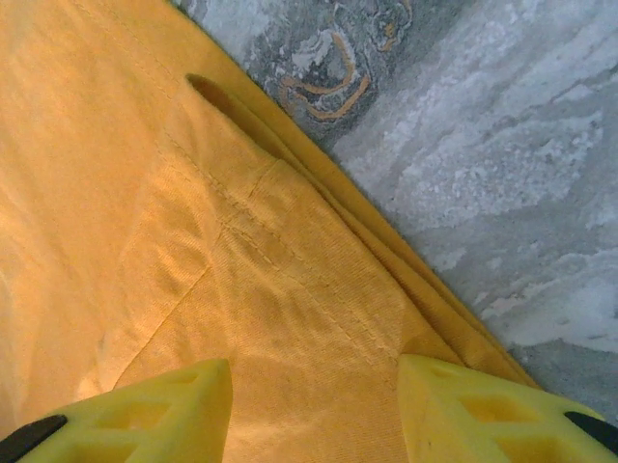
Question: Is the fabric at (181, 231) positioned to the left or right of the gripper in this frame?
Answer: left

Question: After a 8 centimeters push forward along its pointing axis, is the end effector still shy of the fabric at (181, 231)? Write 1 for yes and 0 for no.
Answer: 0

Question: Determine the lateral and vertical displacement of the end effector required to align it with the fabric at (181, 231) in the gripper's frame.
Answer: 4.0 centimeters to the left, 2.3 centimeters up

